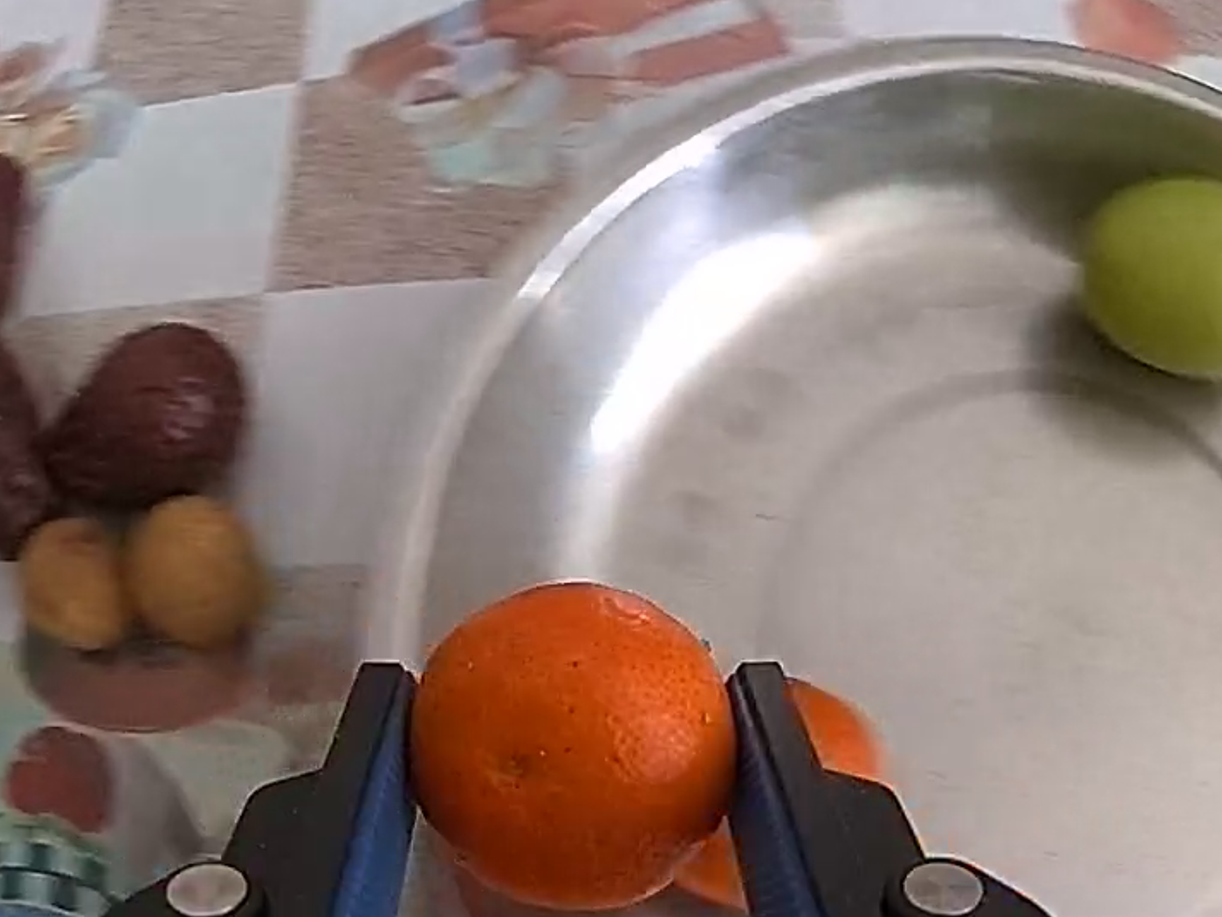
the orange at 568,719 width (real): 3.4 centimetres.
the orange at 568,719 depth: 10.1 centimetres.
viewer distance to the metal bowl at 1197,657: 16.8 centimetres.
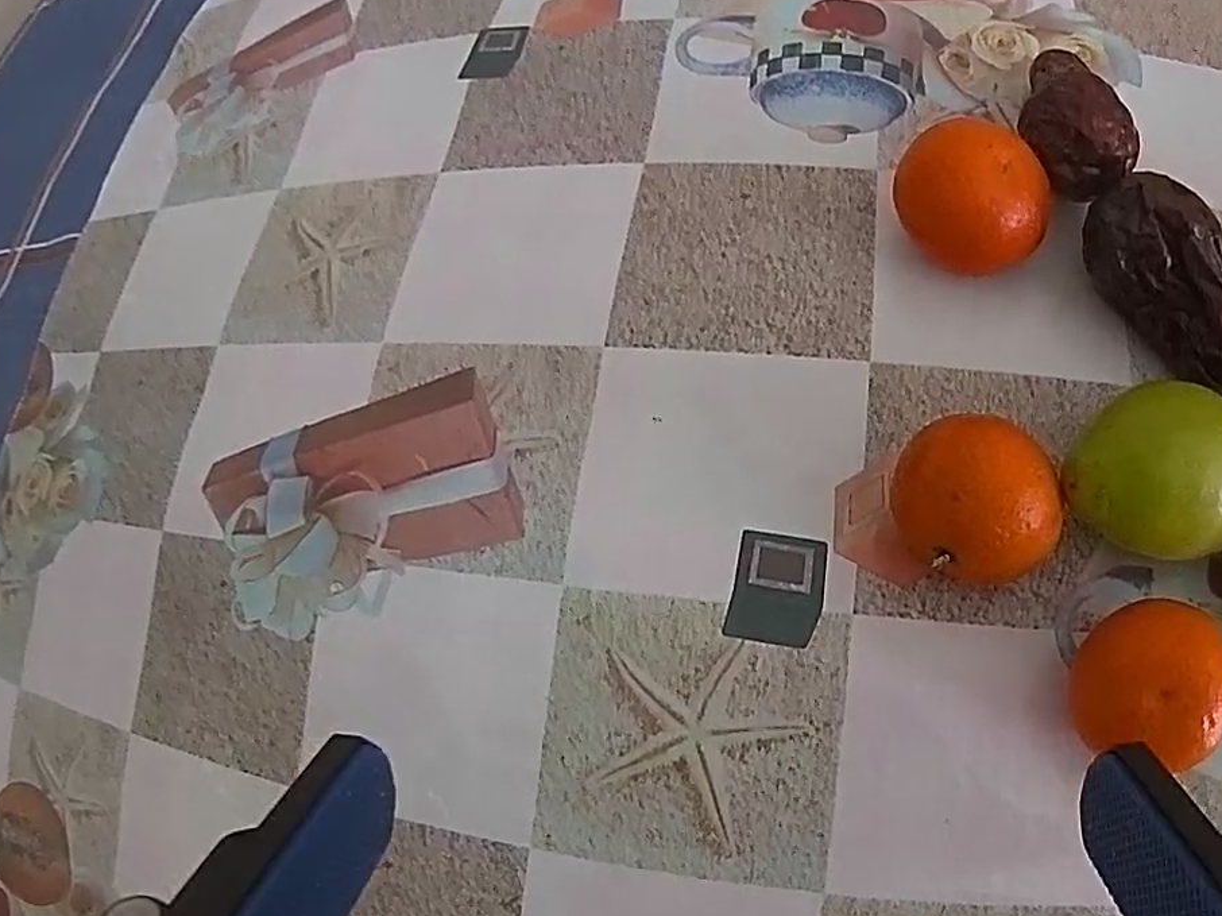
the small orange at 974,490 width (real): 3.4 centimetres.
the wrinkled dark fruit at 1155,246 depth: 16.3 centimetres.
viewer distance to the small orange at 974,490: 15.2 centimetres.
